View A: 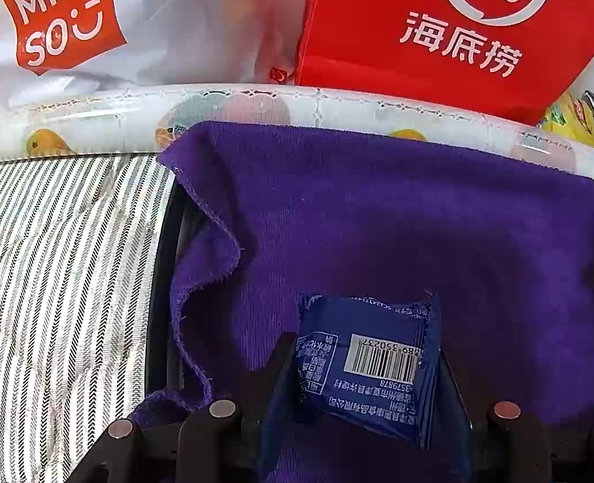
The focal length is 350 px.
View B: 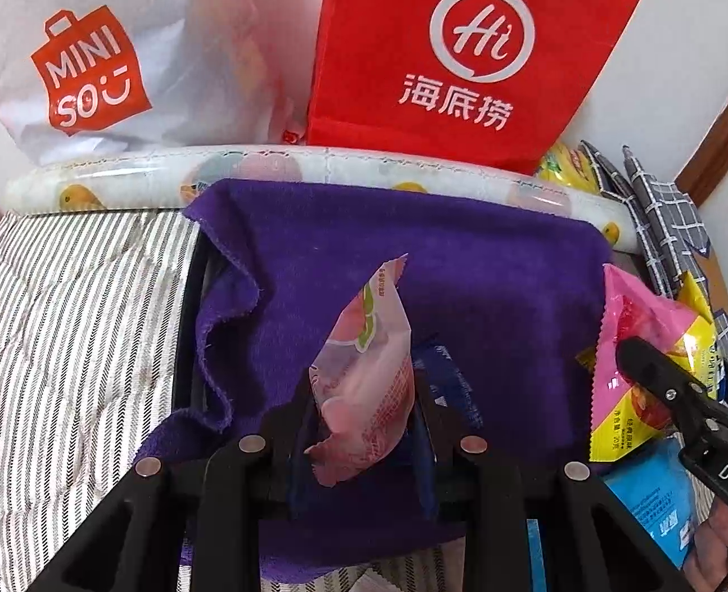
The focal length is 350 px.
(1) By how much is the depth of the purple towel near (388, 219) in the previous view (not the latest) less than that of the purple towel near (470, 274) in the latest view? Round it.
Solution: 3 cm
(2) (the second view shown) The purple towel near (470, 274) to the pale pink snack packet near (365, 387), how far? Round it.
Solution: 18 cm
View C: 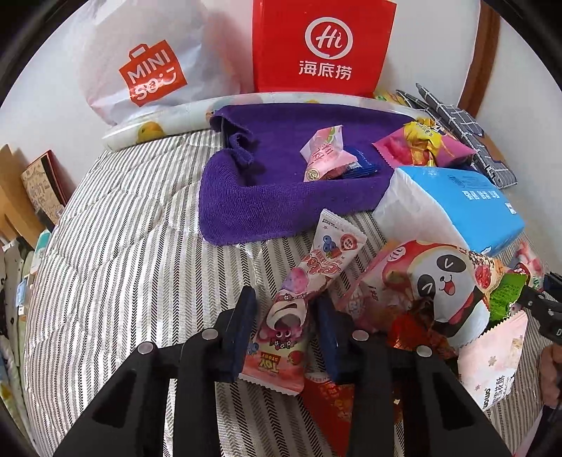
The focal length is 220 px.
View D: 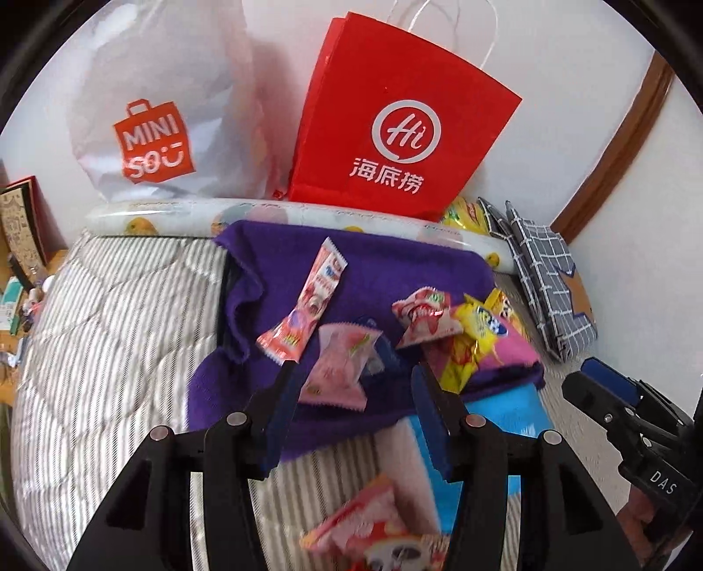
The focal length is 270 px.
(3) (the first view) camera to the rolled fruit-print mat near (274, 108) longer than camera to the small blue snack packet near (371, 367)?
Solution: yes
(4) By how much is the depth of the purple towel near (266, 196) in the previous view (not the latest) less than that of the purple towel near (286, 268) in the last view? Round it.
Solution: 14 cm
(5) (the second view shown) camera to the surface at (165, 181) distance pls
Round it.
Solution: 19 cm
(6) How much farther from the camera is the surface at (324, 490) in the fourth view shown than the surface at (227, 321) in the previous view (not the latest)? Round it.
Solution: 7 cm
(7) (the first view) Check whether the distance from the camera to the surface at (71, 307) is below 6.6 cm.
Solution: no
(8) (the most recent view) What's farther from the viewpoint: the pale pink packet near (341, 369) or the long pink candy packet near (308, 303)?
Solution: the long pink candy packet
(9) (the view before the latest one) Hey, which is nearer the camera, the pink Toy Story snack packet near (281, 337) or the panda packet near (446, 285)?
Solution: the panda packet
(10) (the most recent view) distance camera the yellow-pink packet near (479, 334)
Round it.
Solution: 22 cm
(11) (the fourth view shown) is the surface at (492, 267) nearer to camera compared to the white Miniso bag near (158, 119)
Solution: no
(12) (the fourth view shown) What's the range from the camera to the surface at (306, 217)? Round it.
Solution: 28 cm
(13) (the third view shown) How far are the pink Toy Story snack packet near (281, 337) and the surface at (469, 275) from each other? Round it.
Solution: 10 cm
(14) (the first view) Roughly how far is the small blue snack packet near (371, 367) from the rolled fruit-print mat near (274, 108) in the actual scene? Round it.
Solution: 16 cm
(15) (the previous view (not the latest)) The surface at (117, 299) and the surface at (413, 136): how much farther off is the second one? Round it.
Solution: 8 cm
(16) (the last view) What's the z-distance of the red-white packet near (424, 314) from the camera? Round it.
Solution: 25 cm
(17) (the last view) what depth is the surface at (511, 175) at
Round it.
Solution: 46 cm
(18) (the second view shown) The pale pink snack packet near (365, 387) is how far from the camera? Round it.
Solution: 9 cm
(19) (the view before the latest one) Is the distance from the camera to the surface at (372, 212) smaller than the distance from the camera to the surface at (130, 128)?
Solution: yes
